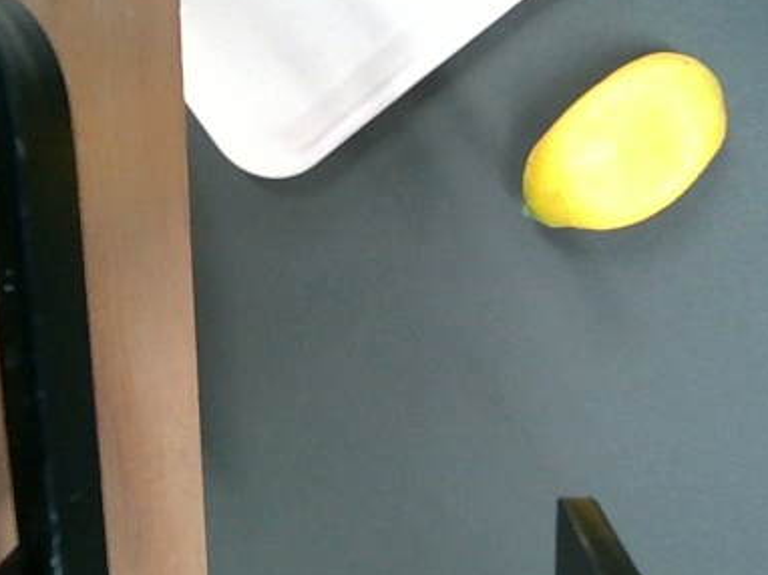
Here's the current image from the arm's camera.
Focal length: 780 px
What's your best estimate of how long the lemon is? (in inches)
3.3
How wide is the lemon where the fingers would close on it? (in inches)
2.1
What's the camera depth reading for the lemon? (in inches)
11.5
